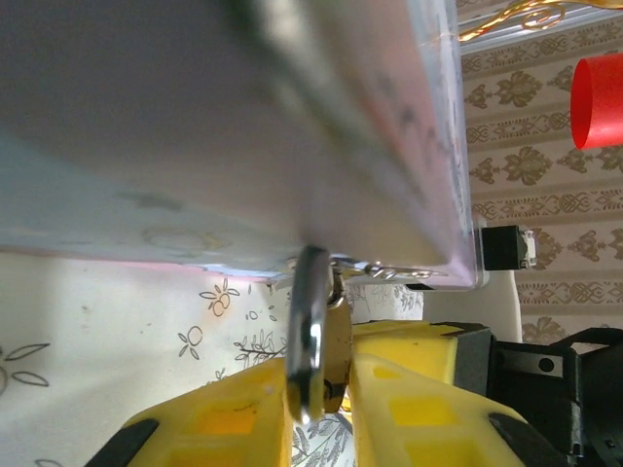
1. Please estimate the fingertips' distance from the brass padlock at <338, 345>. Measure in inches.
0.4 inches.
